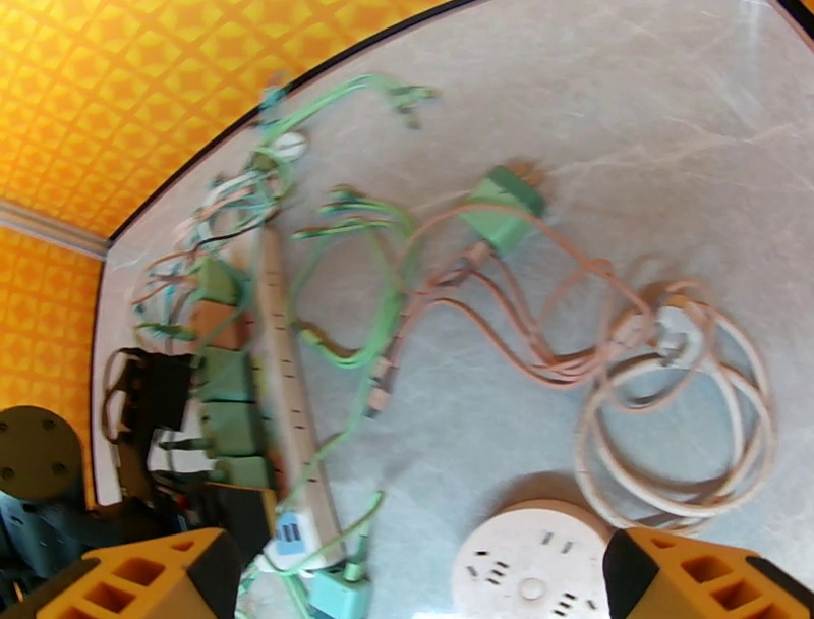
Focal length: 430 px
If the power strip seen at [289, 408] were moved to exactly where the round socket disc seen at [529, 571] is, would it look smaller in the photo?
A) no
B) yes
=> A)
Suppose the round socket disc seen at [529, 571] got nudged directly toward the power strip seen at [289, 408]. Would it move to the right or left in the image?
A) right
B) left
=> B)
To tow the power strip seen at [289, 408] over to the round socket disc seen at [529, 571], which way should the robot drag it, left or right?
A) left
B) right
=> B)
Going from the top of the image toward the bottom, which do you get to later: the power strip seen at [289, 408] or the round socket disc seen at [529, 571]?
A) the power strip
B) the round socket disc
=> B)
